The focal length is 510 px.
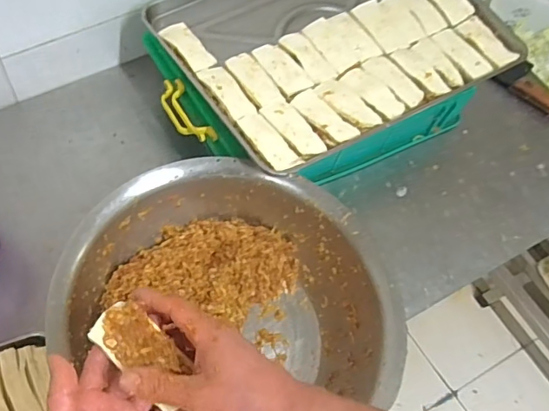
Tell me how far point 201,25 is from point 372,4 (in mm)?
318

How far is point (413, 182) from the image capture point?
1.015 m

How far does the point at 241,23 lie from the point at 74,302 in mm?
578

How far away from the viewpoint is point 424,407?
1.502 meters

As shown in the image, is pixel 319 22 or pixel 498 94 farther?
pixel 498 94

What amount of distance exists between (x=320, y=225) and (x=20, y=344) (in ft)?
1.578

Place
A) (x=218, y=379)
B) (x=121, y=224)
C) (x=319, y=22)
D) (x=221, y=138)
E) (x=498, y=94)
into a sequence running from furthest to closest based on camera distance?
(x=498, y=94), (x=319, y=22), (x=221, y=138), (x=121, y=224), (x=218, y=379)

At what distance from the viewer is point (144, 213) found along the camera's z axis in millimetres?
764

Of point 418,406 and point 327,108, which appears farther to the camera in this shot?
point 418,406

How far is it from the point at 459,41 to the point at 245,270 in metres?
0.576

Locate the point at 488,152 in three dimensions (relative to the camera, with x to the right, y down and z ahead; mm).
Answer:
(406, -97, 1078)

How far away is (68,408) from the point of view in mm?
358

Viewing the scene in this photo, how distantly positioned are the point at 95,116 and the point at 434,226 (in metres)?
0.657

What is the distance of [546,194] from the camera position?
41.07 inches

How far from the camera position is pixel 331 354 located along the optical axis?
2.560ft

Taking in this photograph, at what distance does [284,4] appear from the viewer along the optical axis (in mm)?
981

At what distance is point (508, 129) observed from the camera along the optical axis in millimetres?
1109

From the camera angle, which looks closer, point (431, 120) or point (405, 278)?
point (405, 278)

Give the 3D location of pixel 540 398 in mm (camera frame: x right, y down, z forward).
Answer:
(788, 591, 1621)

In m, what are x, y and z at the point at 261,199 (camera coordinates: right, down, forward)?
(-0.026, -0.006, 0.815)

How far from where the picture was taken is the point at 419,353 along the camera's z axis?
160.0 centimetres

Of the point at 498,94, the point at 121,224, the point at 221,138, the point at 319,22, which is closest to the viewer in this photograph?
the point at 121,224
